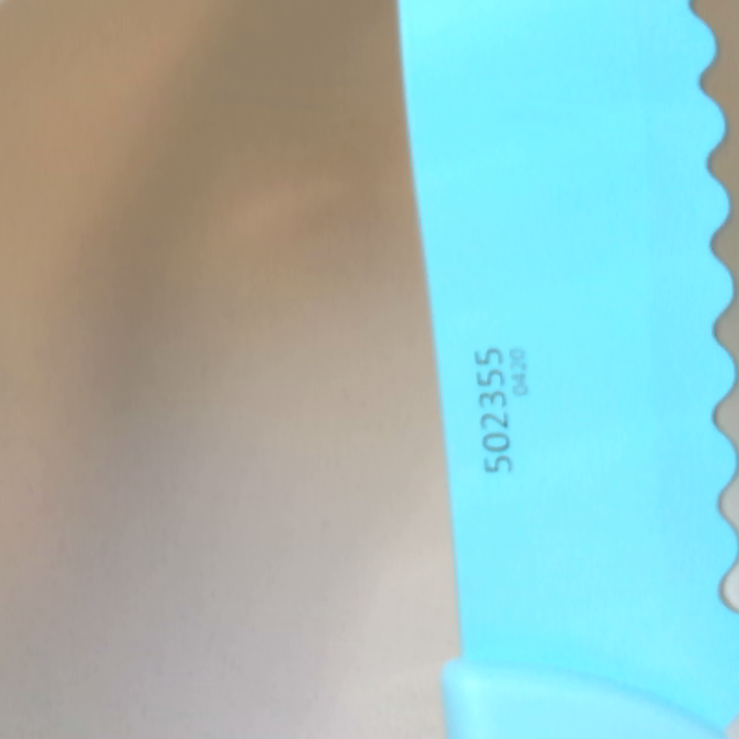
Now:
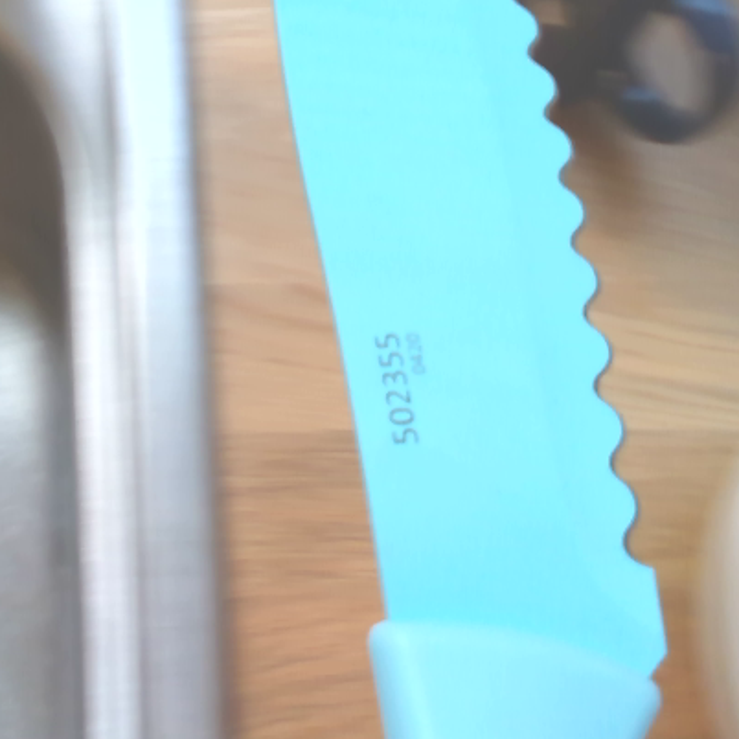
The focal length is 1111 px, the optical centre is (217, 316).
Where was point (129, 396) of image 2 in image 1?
out of view
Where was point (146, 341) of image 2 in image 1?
out of view
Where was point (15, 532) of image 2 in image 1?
out of view
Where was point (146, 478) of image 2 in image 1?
out of view
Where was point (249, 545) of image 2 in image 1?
out of view
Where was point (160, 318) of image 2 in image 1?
out of view
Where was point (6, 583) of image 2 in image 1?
out of view
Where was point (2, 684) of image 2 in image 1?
out of view
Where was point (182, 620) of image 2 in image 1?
out of view
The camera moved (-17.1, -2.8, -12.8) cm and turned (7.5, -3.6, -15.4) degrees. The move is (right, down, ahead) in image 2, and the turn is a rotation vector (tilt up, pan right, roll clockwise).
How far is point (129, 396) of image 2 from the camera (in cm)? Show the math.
Same point in image 1: out of view, so can't triangulate
Depth by eye ~ 35.1 cm
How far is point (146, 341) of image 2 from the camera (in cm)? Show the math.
Same point in image 1: out of view, so can't triangulate
Depth by eye ~ 35.2 cm
